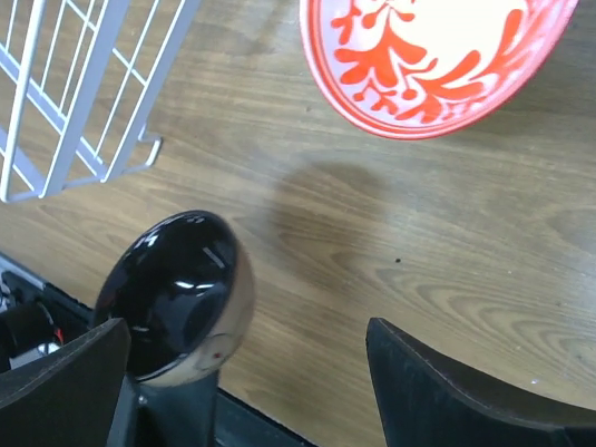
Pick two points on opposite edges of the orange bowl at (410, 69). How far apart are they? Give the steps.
True size ≈ 9.8 cm
Edge pixels: (311, 69), (536, 69)
Size in the image = 536 − 311 = 225 px
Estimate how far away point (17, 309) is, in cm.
55.3
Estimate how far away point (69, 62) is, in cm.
41.0
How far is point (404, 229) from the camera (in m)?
0.288
